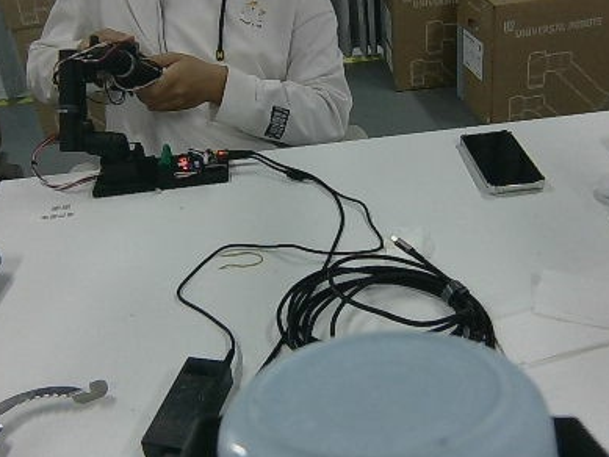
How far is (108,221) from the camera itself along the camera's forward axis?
3.333ft

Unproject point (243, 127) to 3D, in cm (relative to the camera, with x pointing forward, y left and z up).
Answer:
(131.9, 11.1, 18.4)

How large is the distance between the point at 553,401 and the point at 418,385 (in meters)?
0.595

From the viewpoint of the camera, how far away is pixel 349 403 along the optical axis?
0.435 ft

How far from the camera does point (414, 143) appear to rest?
1113mm

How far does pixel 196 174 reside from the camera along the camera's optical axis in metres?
1.077

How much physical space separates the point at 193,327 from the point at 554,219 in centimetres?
46.5

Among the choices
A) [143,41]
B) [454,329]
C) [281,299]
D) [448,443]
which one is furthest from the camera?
[143,41]

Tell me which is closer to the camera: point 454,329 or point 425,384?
point 425,384

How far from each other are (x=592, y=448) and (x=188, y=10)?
1315 mm

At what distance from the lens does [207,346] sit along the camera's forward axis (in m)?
0.786

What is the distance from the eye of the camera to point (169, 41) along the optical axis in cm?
134.5

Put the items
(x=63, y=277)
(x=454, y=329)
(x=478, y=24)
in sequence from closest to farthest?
(x=454, y=329) → (x=63, y=277) → (x=478, y=24)

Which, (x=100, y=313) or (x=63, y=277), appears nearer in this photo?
(x=100, y=313)

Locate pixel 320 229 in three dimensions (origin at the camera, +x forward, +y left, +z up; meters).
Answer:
(0.946, -0.021, -0.001)

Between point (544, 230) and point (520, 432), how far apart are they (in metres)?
0.813

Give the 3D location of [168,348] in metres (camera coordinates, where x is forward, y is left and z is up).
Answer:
(0.791, 0.145, -0.127)

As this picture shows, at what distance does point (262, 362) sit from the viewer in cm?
75.7

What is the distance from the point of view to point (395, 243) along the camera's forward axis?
86.0cm

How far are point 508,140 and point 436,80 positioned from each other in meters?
2.075

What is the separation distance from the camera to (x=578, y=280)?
80.4 centimetres

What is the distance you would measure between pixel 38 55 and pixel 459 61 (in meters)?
1.890

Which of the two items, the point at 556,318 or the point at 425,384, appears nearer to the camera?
the point at 425,384
